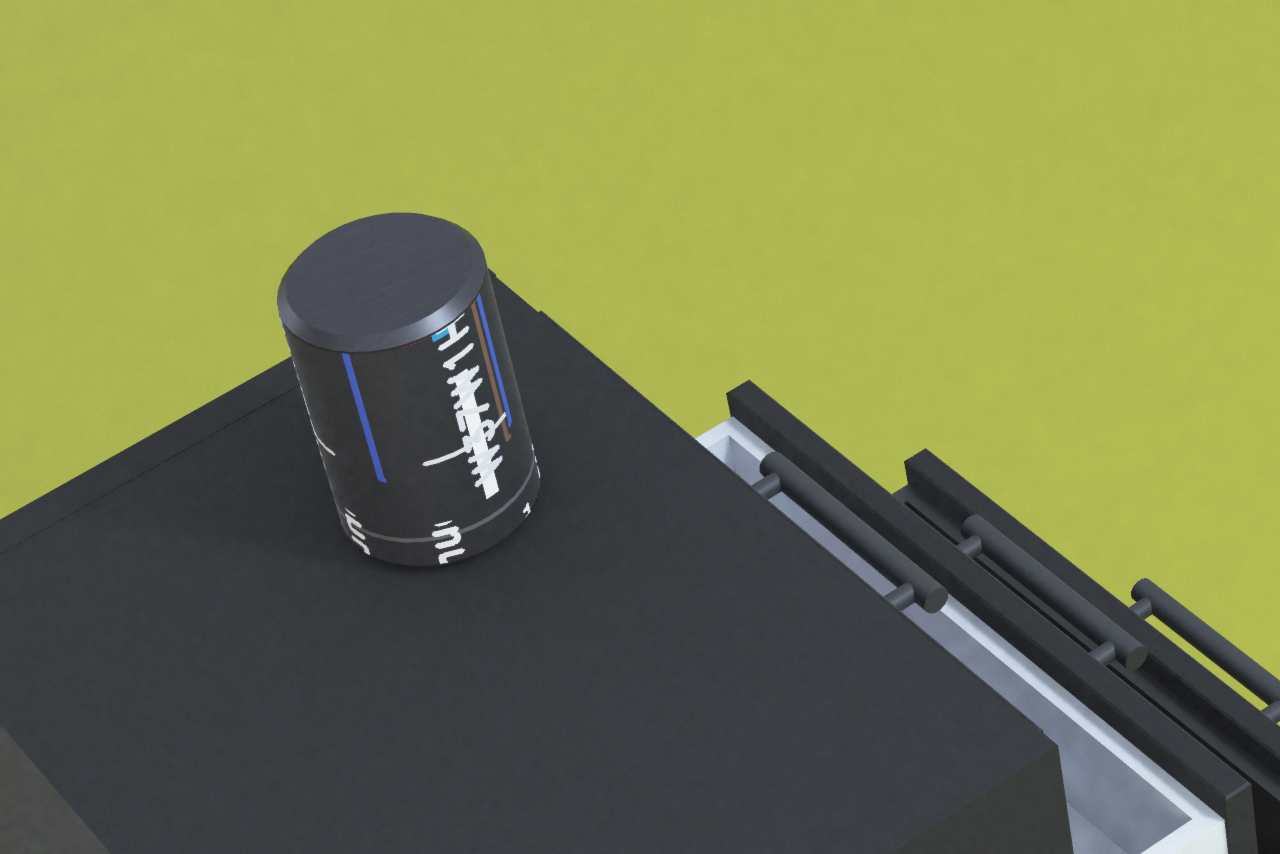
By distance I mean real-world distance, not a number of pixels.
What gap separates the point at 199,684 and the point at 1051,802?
30.3 centimetres

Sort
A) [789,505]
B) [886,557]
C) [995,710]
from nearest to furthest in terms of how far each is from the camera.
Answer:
[995,710]
[886,557]
[789,505]

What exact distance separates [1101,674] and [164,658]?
34.7 cm

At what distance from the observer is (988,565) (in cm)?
167.9

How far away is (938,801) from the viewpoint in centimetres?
129.6

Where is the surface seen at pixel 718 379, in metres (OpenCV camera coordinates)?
(0.043, -0.026, 2.191)

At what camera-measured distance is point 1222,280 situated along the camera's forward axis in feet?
7.158

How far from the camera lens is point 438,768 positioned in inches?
53.02

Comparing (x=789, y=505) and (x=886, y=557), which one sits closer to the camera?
(x=886, y=557)

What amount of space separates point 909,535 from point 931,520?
155 mm

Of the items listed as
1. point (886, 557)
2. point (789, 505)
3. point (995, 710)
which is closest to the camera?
point (995, 710)

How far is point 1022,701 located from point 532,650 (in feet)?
0.742

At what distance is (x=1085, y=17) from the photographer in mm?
2382

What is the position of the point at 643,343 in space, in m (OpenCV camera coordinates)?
(0.002, -0.047, 2.225)

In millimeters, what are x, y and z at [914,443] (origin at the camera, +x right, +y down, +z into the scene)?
(147, 9, 2125)

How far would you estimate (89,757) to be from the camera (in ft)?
4.525

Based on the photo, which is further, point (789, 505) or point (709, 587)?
point (789, 505)

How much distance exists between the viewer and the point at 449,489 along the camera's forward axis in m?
1.395

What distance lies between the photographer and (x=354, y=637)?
140.2cm

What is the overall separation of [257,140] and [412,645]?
3.540 feet

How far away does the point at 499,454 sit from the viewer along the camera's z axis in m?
1.401

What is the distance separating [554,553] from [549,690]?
69 mm

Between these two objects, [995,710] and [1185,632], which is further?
[1185,632]
